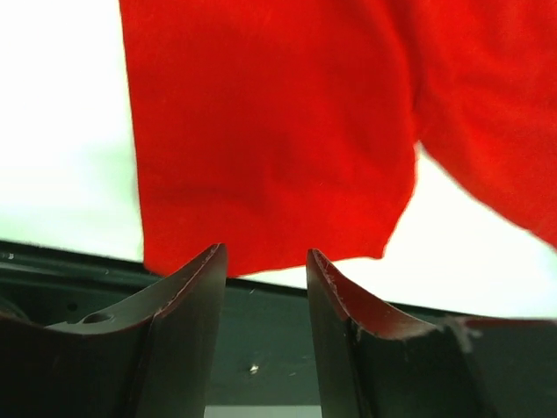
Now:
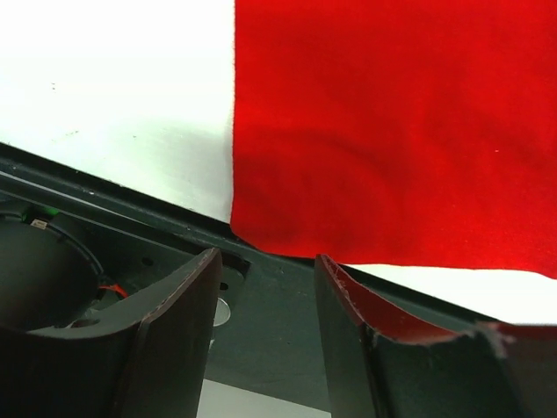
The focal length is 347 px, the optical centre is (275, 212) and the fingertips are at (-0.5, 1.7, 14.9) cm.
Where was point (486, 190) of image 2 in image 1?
[320, 209]
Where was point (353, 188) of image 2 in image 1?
[233, 220]
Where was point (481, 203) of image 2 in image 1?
[320, 218]
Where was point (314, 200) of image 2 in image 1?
[206, 232]
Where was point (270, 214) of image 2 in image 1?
[175, 248]
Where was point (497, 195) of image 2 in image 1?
[328, 211]
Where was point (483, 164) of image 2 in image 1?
[315, 194]
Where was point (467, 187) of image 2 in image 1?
[309, 209]
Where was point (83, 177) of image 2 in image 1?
[2, 245]
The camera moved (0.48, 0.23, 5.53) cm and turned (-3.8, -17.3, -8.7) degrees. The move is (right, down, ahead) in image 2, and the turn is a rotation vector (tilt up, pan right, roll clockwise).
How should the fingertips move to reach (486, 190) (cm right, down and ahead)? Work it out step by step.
Same point in image 1: (320, 209)
Lens distortion: small
Without the rotation = (320, 209) rotated by (3.8, 17.3, 8.7) degrees = (436, 201)
Disparity in x = 436 - 486 = -50 px
Pixels from centre = 436 - 275 = 161 px
Depth = (focal length * move right - pixels from centre * move ahead) / disparity = (347 * 0.48 - 161 * 5.53) / (-50) = (166.56 - 890.33) / (-50) = -723.77 / (-50) = 14.5 cm
Right of the camera = (x - centre x) * depth / focal length = (486 - 275) * 14.5 / 347 = 8.8 cm
Down from the camera = (y - centre y) * depth / focal length = (190 - 212) * 14.5 / 347 = -0.9 cm
Offset = (right, down, depth) - fingertips = (8.8, -0.9, 14.5) - (-0.5, 1.7, 14.9) = (9.3, -2.6, -0.4) cm
Would closing now pinch that exact spot? no
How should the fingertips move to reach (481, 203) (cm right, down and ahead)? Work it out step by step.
Same point in image 1: (320, 218)
Lens distortion: small
Without the rotation = (320, 218) rotated by (3.8, 17.3, 8.7) degrees = (434, 210)
Disparity in x = 434 - 481 = -47 px
Pixels from centre = 434 - 275 = 159 px
Depth = (focal length * move right - pixels from centre * move ahead) / disparity = (347 * 0.48 - 159 * 5.53) / (-47) = (166.56 - 879.27) / (-47) = -712.71 / (-47) = 15.2 cm
Right of the camera = (x - centre x) * depth / focal length = (481 - 275) * 15.2 / 347 = 9.0 cm
Down from the camera = (y - centre y) * depth / focal length = (203 - 212) * 15.2 / 347 = -0.4 cm
Offset = (right, down, depth) - fingertips = (9.0, -0.4, 15.2) - (-0.5, 1.7, 14.9) = (9.5, -2.1, 0.3) cm
Would closing now pinch that exact spot? no
